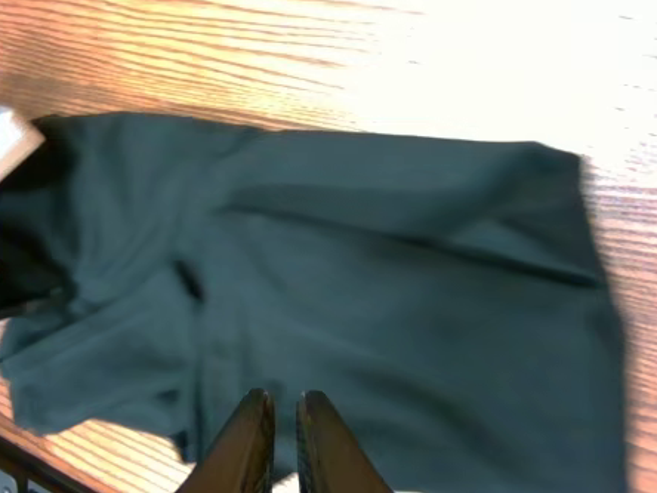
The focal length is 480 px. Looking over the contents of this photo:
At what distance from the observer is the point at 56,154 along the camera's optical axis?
31.4 centimetres

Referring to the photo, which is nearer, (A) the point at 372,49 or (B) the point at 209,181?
(A) the point at 372,49

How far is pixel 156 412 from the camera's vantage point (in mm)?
315

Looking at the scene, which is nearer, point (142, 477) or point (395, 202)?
point (395, 202)

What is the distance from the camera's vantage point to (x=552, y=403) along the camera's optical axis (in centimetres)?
23.9

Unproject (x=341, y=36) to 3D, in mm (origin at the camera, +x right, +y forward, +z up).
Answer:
(6, 248, 109)

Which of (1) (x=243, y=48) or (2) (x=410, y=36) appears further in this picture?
(1) (x=243, y=48)

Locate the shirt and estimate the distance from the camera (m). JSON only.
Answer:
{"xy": [391, 256], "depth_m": 0.253}

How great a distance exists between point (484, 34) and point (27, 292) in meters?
0.30

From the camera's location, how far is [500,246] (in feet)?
0.78

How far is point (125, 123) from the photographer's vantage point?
11.64 inches

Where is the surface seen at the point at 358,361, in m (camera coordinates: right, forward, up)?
(0.016, 0.267, -0.063)

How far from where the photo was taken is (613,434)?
0.23m

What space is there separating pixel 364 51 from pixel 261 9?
0.07 m

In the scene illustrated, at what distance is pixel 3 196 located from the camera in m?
0.32

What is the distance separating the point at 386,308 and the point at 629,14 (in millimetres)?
168

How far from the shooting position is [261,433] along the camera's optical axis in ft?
0.25

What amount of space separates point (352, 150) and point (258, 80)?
0.07 meters
